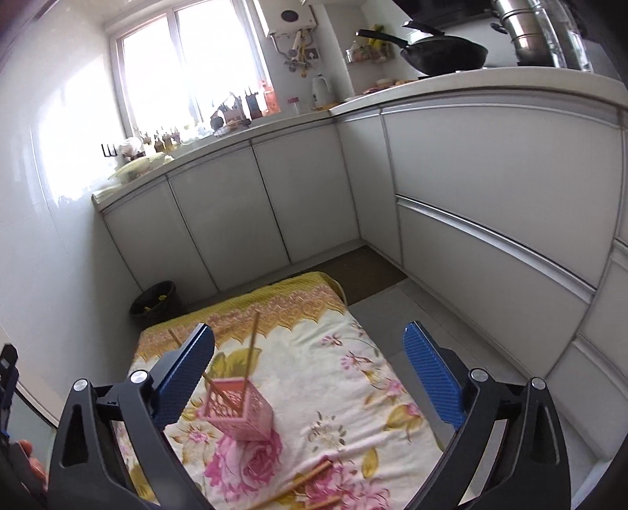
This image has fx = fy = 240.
Operator: Need depth of pixel (172, 255) from the camera.
Robot: 103.5 cm
Operator: Depth reading at pixel (119, 292)?
Robot: 84.0 cm
Operator: Straight-line distance, pixel (172, 255) to pixel (407, 252)?
Robot: 105.4 cm
Operator: Is the distance from the camera to pixel (194, 259) greater than the distance to pixel (157, 340)?
Robot: Yep
Operator: Report the depth value at pixel (407, 252).
Robot: 90.2 cm
Operator: How far from the camera would you say pixel (370, 321) is?
Robot: 90.0 cm
